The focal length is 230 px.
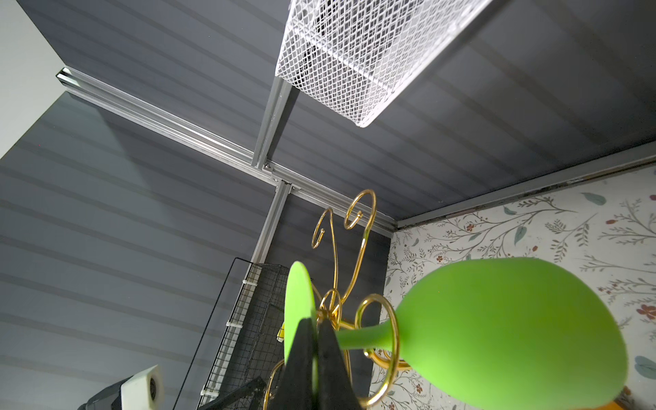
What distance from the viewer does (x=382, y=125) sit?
0.422 m

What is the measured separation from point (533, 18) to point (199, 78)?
19.71 inches

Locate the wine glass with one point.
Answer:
(507,337)

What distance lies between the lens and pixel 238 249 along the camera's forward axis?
59.3 cm

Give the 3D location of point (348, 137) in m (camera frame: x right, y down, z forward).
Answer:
(0.066, -0.121, 0.475)

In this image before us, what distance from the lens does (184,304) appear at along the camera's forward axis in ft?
1.712

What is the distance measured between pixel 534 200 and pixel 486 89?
0.704ft

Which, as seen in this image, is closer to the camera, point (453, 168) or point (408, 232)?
point (453, 168)

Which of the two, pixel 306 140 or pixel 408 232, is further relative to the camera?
pixel 408 232

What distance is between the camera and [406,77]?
18.6cm

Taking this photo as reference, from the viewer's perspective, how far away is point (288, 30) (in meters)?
0.179

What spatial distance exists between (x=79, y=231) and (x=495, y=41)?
779 mm

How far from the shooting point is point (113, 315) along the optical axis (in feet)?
1.554

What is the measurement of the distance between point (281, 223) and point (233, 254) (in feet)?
0.476

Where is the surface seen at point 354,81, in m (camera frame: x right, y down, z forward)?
(0.035, -0.100, 0.207)

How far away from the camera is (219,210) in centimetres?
60.0

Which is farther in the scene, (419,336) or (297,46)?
(297,46)

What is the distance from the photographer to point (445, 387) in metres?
0.092
